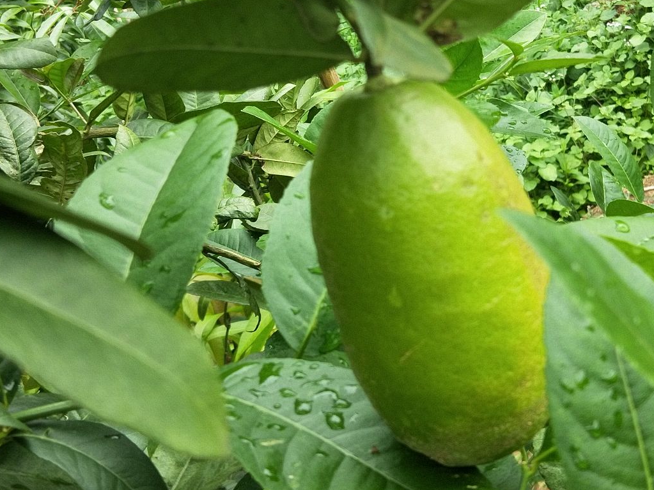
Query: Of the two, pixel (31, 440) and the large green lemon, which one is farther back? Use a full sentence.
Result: Of pixel (31, 440) and the large green lemon, the more distant from the viewpoint is pixel (31, 440).
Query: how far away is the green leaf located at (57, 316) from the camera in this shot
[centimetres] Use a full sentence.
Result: The green leaf located at (57, 316) is at a depth of 28.8 cm.
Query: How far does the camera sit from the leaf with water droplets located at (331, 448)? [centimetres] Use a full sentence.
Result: The distance between the lens and the leaf with water droplets located at (331, 448) is 43.2 cm.
